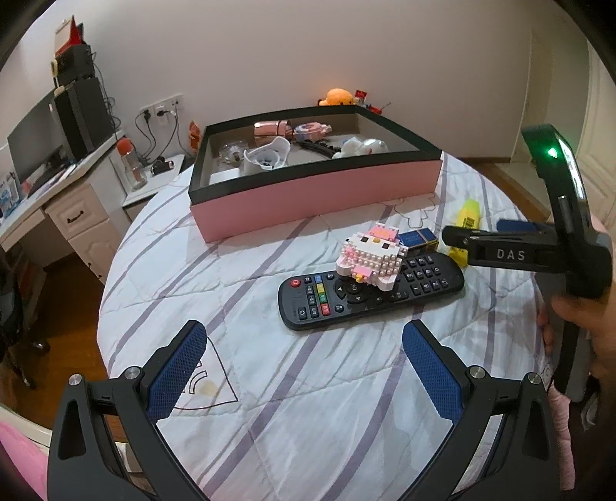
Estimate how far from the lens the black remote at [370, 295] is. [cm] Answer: 16.1 centimetres
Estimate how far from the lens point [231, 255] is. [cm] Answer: 21.0 centimetres
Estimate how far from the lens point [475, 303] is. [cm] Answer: 15.6 centimetres
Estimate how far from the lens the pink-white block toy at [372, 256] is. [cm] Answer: 14.9 centimetres
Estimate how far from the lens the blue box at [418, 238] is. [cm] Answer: 19.6 centimetres
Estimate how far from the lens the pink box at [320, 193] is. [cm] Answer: 22.5 centimetres
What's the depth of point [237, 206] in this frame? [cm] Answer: 21.0 centimetres
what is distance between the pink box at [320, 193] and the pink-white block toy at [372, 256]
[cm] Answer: 10.1 centimetres
